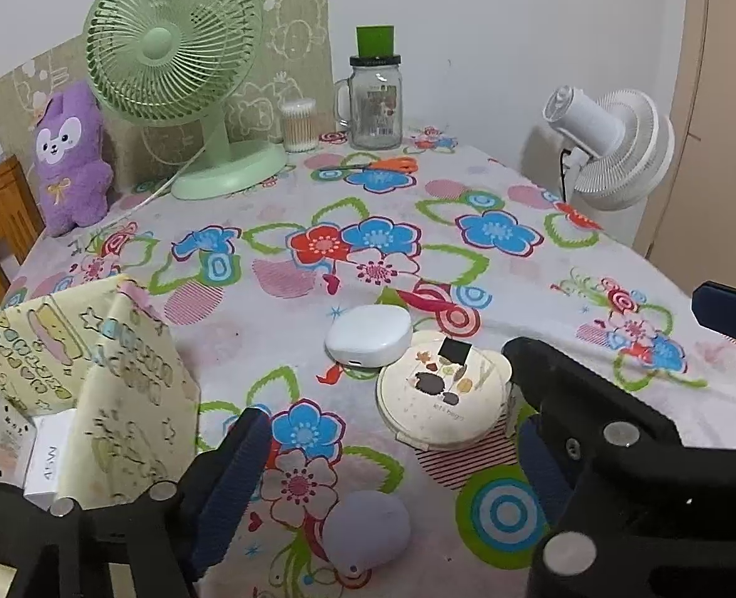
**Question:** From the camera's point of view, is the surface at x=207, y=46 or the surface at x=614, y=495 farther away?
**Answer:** surface at x=207, y=46

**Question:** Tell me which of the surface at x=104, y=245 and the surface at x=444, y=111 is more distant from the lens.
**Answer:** surface at x=444, y=111

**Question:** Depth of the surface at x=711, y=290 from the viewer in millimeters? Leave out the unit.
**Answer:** 105

